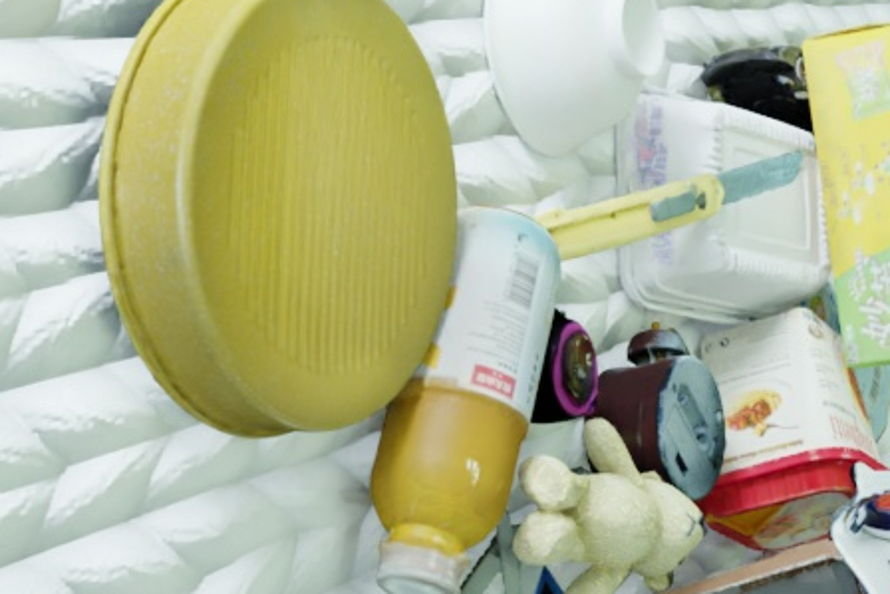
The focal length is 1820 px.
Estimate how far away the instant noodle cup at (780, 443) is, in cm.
114.3
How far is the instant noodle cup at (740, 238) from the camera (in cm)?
111.8
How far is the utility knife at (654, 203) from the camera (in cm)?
102.0
